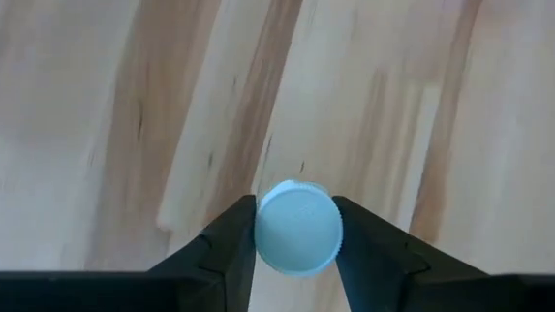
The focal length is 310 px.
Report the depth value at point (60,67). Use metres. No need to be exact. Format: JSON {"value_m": 0.17}
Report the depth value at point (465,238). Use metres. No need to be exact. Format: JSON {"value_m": 0.18}
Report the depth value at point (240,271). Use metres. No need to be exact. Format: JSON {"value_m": 0.07}
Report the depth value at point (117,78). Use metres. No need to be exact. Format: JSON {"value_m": 0.17}
